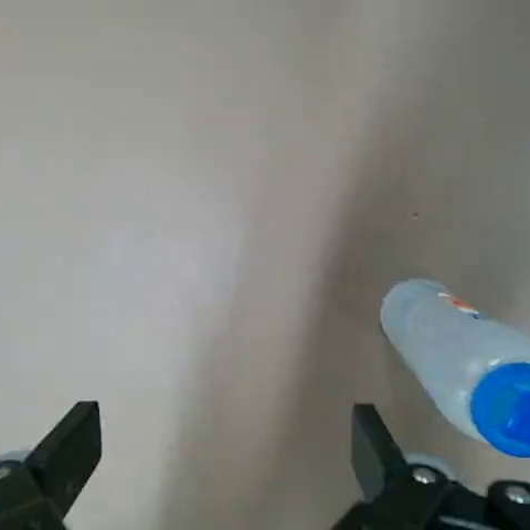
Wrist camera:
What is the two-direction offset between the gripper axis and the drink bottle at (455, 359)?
Right by 0.161 meters, then down by 0.038 meters

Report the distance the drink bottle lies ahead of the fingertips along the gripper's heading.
0.169 meters

